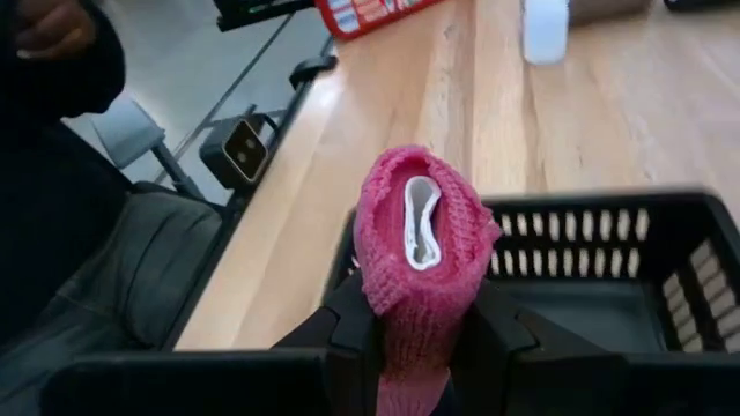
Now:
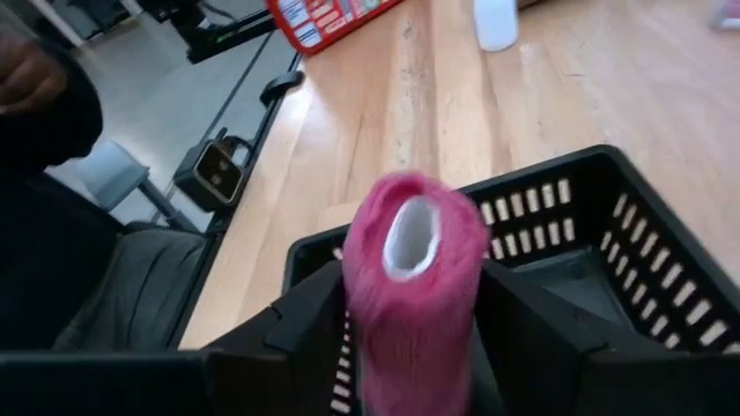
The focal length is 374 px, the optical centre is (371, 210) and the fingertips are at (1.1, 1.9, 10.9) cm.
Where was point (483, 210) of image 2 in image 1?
[519, 223]
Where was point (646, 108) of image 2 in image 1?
[693, 148]
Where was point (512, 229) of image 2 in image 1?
[555, 249]
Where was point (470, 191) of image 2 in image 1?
[507, 204]
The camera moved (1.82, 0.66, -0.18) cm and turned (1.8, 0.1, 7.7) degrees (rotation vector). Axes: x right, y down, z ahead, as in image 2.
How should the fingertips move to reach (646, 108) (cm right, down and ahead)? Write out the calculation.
Same point in image 1: (693, 148)
Lens distortion: small
Corrected for the turn = (693, 148) rotated by (-1.8, -0.1, -7.7) degrees = (679, 118)
Parallax in x = 679 − 646 = 33 px
Pixels from centre = 679 − 371 = 308 px
Depth = (focal length × move right − pixels from centre × move ahead) ÷ parallax = (374 × 1.82 − 308 × (-0.18)) ÷ 33 = (680.68 − (-55.44)) ÷ 33 = 736.12 ÷ 33 = 22.3 cm
Right of the camera ≈ 16.7 cm
Down from the camera ≈ -6.2 cm
Offset = (right, down, depth) − fingertips = (16.7, -6.2, 22.3) − (1.1, 1.9, 10.9) = (15.6, -8.1, 11.4) cm
Would closing now pinch that exact spot? no
